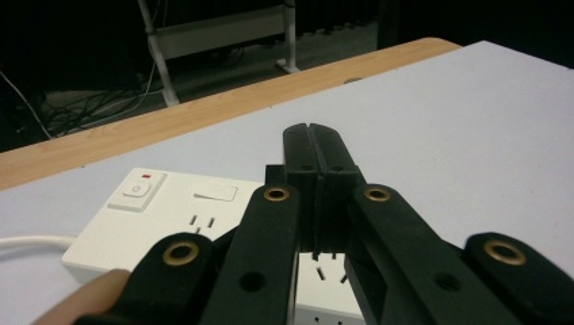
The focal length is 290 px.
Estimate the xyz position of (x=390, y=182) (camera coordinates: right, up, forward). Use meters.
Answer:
(0.090, -0.017, 0.255)

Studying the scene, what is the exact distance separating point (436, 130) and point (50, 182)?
1.245 feet

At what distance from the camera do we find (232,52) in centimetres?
217.3

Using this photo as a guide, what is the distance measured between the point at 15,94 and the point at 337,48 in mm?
1954

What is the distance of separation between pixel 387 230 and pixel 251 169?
215 mm

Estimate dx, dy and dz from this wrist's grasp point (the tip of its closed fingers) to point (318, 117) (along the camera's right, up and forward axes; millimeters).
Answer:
(26, 54, 222)

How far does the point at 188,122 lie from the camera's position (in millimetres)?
364

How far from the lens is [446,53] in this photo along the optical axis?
1.482 feet

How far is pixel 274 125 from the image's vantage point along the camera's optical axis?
324 millimetres

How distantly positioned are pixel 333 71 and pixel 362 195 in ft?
1.368

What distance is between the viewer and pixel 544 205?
232mm

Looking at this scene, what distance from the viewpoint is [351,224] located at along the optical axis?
0.085 m

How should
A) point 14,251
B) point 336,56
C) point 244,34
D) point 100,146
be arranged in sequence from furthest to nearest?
point 336,56 > point 244,34 > point 100,146 > point 14,251

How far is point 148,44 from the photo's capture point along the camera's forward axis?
161.4 cm

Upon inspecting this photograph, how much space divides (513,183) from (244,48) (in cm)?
224.3

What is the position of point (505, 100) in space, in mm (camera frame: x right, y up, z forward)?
(261, 74, 348)

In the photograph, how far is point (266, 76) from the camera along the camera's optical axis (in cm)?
189.8

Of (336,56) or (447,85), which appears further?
(336,56)

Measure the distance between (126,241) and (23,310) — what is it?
73mm

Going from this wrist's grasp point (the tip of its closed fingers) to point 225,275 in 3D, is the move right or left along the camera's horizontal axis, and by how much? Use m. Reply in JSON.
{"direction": "left", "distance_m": 0.021}

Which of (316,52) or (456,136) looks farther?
(316,52)

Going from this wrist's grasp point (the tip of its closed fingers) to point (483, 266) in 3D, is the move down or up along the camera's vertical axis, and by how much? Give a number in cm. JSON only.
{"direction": "down", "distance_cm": 1.8}

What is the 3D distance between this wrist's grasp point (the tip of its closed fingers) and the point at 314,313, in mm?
93

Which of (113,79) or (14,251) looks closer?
(14,251)

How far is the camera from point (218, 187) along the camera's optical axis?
0.721 ft

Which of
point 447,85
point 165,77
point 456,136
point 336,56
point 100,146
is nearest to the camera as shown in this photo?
point 456,136

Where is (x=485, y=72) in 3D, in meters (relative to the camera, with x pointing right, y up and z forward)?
(0.274, 0.125, 0.403)
